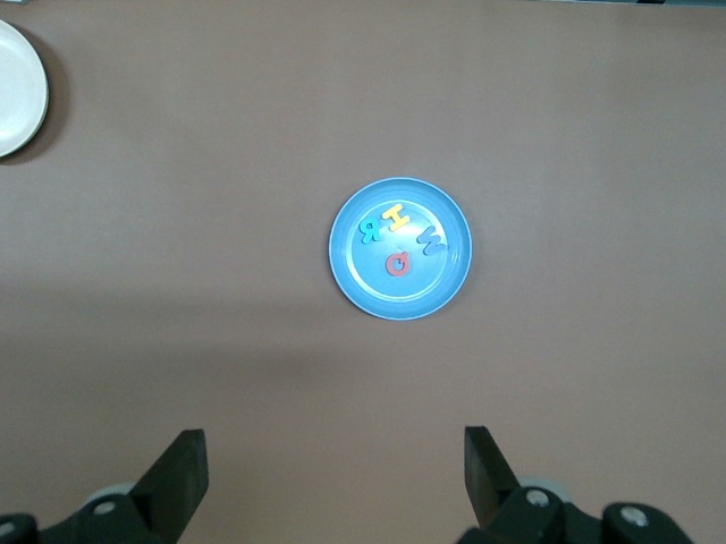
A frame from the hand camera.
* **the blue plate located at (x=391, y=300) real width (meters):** 0.20
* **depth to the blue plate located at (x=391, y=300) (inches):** 25
